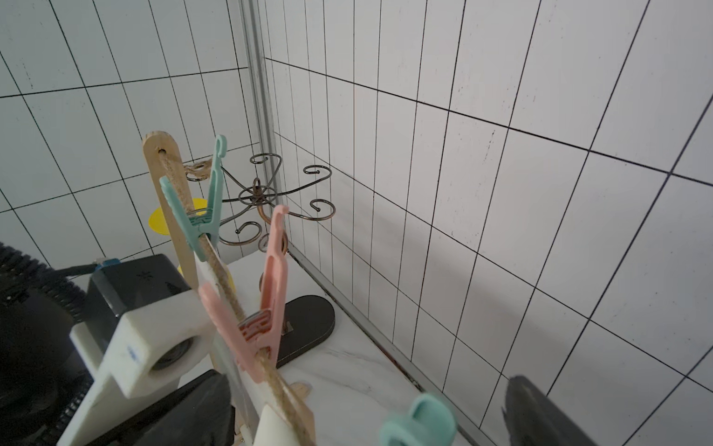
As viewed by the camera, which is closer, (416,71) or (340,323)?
(416,71)

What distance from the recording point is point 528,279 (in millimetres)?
366

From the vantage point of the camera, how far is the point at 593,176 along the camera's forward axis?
277 millimetres

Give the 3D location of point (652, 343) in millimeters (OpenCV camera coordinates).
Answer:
(276, 104, 283)

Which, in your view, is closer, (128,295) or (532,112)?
(128,295)

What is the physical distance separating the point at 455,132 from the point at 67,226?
0.742 meters

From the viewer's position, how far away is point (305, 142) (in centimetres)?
69.0

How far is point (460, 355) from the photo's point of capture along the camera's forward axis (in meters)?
0.509

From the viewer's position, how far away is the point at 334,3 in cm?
48.0

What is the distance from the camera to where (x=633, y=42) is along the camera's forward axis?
228mm

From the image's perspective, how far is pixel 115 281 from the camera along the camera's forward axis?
13.7 cm

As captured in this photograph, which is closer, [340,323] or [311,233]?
[340,323]

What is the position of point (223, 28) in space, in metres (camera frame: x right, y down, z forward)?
(-0.281, -0.384, 0.664)

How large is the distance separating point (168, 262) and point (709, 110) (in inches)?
13.99

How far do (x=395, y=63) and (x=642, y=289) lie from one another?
0.364m

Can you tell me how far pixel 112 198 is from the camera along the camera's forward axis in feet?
2.172

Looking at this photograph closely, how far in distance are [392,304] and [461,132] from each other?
0.357 meters

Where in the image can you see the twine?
[225,289]
